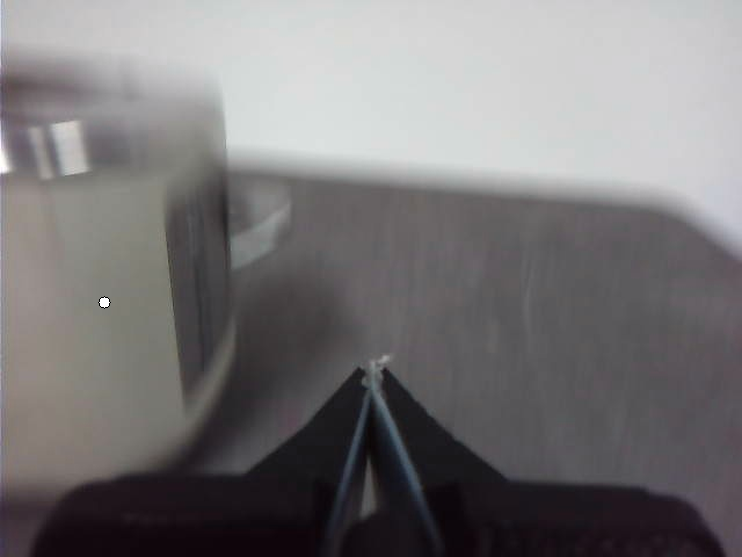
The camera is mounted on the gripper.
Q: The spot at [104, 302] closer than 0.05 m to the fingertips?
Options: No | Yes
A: No
